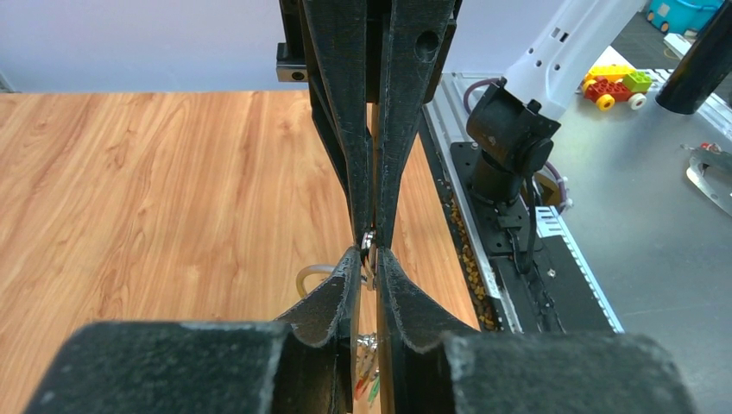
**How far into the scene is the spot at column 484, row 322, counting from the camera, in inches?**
It's about 15.8in away.

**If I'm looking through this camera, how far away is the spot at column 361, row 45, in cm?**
12.1cm.

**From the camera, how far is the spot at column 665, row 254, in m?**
Depth: 0.455m.

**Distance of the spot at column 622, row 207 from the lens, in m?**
Estimated at 0.503m.

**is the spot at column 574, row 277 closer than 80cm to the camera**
yep

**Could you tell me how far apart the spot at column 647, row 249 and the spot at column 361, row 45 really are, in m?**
Best guess: 0.493m.

